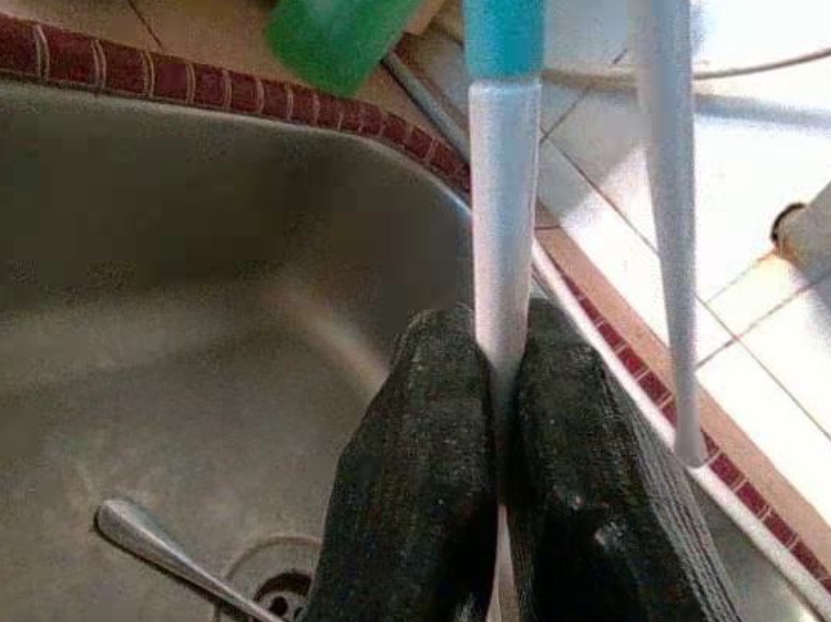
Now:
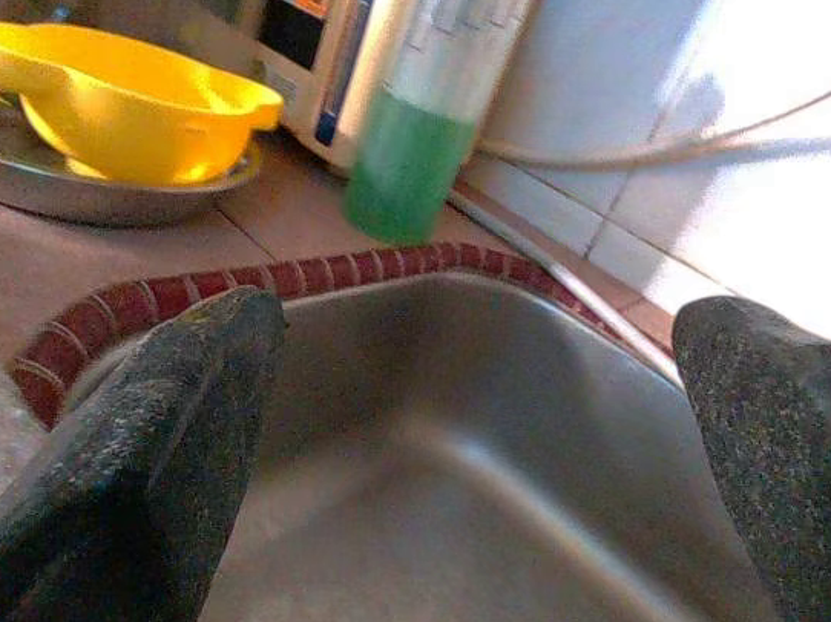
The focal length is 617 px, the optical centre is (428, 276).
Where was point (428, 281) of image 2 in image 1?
[341, 139]
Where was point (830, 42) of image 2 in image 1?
[821, 8]
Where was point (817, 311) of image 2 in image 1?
[717, 279]
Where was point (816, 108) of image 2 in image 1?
[784, 74]
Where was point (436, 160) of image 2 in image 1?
[384, 0]
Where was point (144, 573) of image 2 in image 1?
on the gripper
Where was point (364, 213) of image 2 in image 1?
[287, 40]
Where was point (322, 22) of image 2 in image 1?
out of view
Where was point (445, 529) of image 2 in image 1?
[296, 403]
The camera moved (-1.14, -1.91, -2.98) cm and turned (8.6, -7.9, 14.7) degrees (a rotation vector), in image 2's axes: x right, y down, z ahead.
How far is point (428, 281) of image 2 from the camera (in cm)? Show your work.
In image 1: (341, 139)
Lens distortion: small
Without the rotation = (341, 139) rotated by (-8.6, 7.9, -14.7) degrees = (408, 249)
Parallax in y = 249 - 281 = -32 px
Pixels from centre = 249 - 276 = -27 px
Depth = (focal length * move down - pixels from centre * move ahead) / parallax = (617 * (-1.91) - (-27) * (-2.98)) / (-32) = (-1178.47 - 80.46) / (-32) = -1258.93 / (-32) = 39.3 cm
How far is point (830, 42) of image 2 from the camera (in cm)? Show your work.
In image 1: (821, 8)
Lens distortion: small
Without the rotation = (821, 8) rotated by (-8.6, 7.9, -14.7) degrees = (845, -10)
Parallax in y = -10 - 42 = -52 px
Pixels from centre = -10 - 276 = -286 px
Depth = (focal length * move down - pixels from centre * move ahead) / parallax = (617 * (-1.91) - (-286) * (-2.98)) / (-52) = (-1178.47 - 852.28) / (-52) = -2030.75 / (-52) = 39.1 cm
